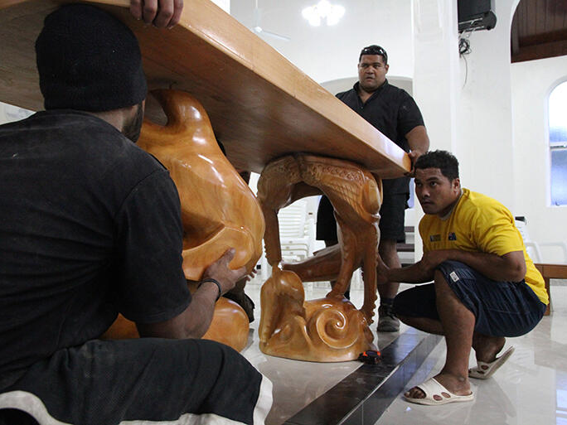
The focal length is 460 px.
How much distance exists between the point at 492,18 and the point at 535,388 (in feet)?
13.2

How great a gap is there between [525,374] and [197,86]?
5.62 ft

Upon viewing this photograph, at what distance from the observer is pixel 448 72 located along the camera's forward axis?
3.95 metres

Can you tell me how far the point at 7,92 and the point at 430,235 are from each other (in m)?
1.53

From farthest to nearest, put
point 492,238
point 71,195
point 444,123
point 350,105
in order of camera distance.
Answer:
point 444,123, point 350,105, point 492,238, point 71,195

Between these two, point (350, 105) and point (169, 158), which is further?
point (350, 105)

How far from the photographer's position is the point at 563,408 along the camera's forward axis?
149cm

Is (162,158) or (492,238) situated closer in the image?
(162,158)

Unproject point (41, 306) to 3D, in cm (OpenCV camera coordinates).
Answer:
(-30, 12, 58)

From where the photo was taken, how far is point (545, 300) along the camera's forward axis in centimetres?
173

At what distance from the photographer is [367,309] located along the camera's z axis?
1.93 metres

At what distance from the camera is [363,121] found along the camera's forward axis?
1500 millimetres

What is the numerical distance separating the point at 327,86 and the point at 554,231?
412cm

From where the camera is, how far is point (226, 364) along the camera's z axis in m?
0.72

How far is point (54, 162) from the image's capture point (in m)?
0.58

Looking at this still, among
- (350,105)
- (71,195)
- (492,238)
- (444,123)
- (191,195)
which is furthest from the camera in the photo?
(444,123)

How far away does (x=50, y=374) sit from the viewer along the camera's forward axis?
578 mm

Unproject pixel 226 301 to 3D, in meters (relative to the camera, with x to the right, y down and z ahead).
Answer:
(-0.13, 0.20, 1.04)

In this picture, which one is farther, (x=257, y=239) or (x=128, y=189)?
(x=257, y=239)

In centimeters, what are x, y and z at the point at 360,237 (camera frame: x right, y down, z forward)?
(31, 10, 186)

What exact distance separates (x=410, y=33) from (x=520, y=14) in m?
1.80

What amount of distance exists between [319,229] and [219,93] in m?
1.50

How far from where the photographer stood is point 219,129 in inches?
54.5
